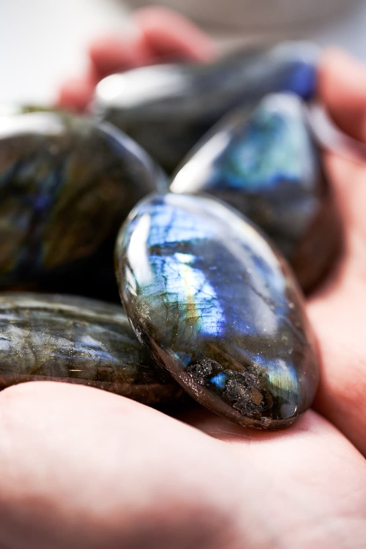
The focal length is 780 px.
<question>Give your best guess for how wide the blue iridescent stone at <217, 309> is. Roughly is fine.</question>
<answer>Maybe 3 cm.</answer>
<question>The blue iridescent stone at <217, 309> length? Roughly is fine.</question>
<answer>It measures roughly 5 cm.</answer>
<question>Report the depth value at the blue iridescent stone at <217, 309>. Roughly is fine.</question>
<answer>That's 13 cm.</answer>
